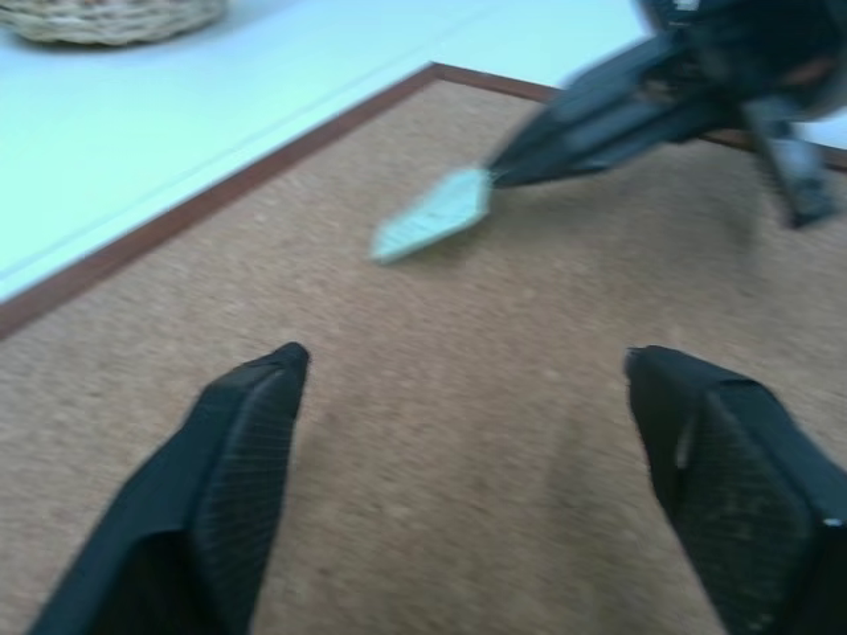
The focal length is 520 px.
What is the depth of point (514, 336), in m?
0.17
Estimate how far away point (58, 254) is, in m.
0.21
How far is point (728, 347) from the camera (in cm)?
16.2
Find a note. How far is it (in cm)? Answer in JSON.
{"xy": [432, 220], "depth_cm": 19.1}
